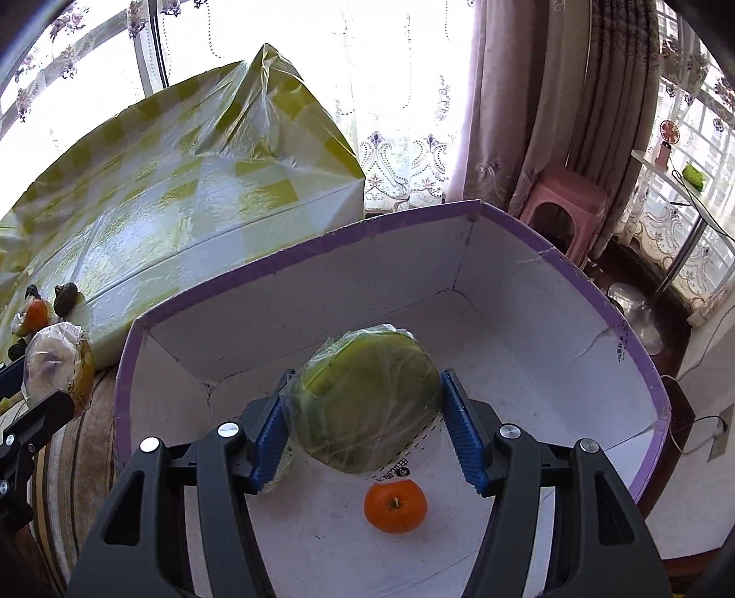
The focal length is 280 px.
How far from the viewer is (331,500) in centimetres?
18.2

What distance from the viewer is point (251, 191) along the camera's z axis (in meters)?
0.259

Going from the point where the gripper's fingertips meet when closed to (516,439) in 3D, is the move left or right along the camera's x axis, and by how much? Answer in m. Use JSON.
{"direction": "right", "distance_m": 0.042}

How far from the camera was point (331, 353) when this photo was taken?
0.097m

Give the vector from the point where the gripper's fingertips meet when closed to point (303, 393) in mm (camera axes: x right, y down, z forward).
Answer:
(-24, -6, -36)

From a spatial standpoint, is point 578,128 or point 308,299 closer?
point 308,299

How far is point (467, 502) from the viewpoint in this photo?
175mm

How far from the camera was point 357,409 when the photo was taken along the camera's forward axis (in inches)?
3.75

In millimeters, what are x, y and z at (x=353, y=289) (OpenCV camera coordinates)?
(-14, -14, 241)

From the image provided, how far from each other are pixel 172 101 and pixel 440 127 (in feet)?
2.808

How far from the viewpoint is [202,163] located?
0.341m

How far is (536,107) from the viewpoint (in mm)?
617

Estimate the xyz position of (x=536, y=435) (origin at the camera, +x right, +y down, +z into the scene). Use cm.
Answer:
(15.0, 11.6, 20.2)

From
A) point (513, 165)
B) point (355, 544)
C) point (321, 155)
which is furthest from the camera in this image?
point (513, 165)

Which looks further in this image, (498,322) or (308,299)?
(498,322)

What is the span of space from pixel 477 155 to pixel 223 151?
2.806 ft

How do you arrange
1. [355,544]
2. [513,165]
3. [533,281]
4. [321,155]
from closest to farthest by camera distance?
[355,544] → [533,281] → [321,155] → [513,165]

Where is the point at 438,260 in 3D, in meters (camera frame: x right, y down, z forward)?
(0.066, -0.043, 0.263)

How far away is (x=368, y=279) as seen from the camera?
24.2 cm

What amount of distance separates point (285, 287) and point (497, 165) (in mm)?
950

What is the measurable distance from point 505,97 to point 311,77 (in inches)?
22.99

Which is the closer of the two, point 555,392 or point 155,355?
point 155,355

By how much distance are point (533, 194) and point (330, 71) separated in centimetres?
80.8

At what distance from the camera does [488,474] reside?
61 millimetres

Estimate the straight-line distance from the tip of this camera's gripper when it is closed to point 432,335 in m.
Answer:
0.157

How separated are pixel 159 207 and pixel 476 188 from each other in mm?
1018

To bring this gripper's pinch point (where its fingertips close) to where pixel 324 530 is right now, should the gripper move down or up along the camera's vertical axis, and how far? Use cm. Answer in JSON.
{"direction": "down", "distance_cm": 13.7}
